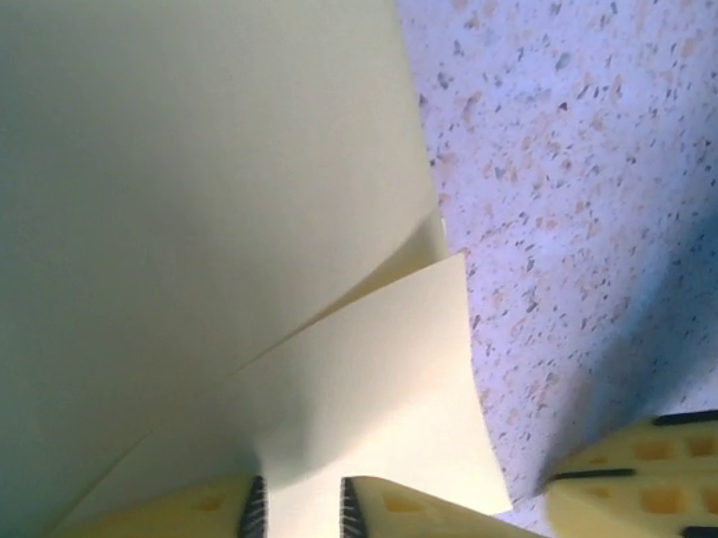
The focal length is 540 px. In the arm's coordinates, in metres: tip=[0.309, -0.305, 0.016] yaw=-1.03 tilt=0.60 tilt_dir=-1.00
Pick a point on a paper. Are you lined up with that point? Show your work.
Paper: at (368, 393)
Where the gripper would land if lowered vertically: (286, 481)
Error right in the picture ≈ 0.017 m
Error up in the picture ≈ 0.013 m
Picture right, in the arm's axes = (cos(yaw), sin(yaw)) = (cos(-1.03), sin(-1.03)) = (0.515, -0.857)
Picture up, in the arm's axes = (-sin(yaw), cos(yaw)) = (0.857, 0.515)
Move = error right × picture right + error up × picture up = 0.017 × (0.515, -0.857) + 0.013 × (0.857, 0.515) = (0.020, -0.008) m
New position = tip + move = (0.309, -0.305) + (0.020, -0.008) = (0.329, -0.313) m
Distance to move = √(0.020² + (-0.008)²) = 0.022 m
Lined up (within 0.02 m)? 0.022 ≥ 0.02, so no
